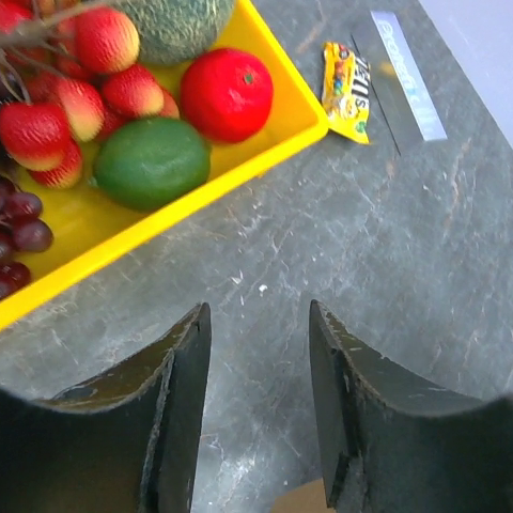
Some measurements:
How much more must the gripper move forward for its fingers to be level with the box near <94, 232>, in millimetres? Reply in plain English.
For the fingertips to be even with the box near <94, 232>, the arm must advance 129 mm.
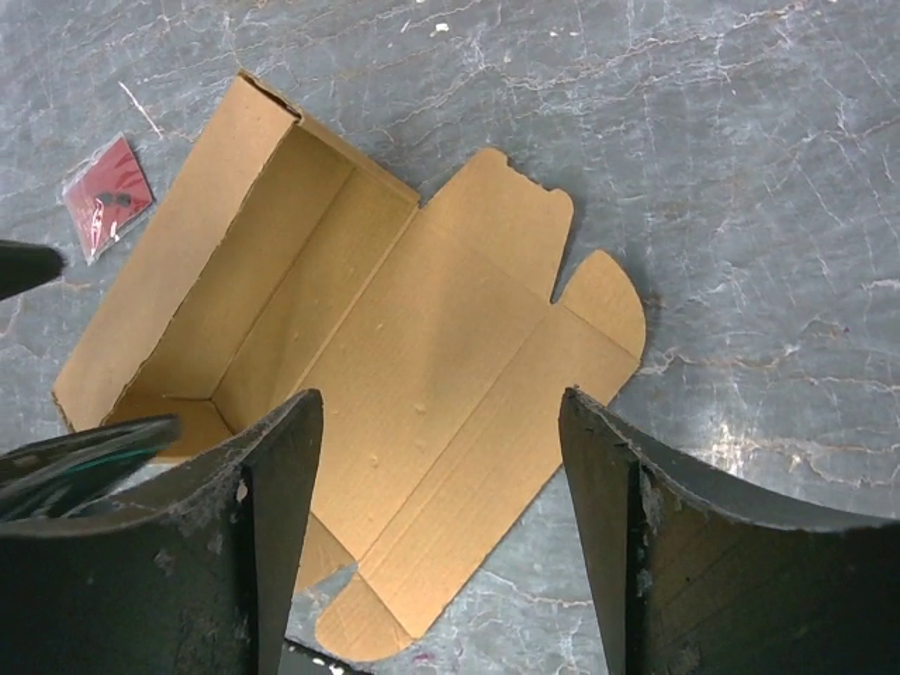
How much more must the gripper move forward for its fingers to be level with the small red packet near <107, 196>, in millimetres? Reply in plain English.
For the fingertips to be even with the small red packet near <107, 196>, the arm must advance 242 mm.
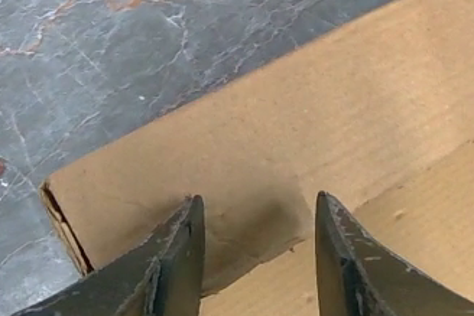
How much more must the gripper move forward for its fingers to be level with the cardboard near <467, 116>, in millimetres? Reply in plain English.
For the fingertips to be even with the cardboard near <467, 116>, the arm must advance 33 mm.
